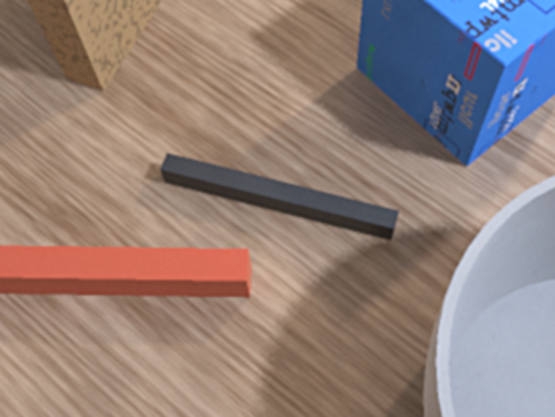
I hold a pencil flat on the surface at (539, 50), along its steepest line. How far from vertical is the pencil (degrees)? 1 deg
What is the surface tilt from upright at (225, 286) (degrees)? 2 deg
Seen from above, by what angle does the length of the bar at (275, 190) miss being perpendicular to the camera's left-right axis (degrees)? 68 deg
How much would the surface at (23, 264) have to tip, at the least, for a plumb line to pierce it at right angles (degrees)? 0 deg
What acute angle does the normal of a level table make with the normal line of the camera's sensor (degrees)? 27 deg
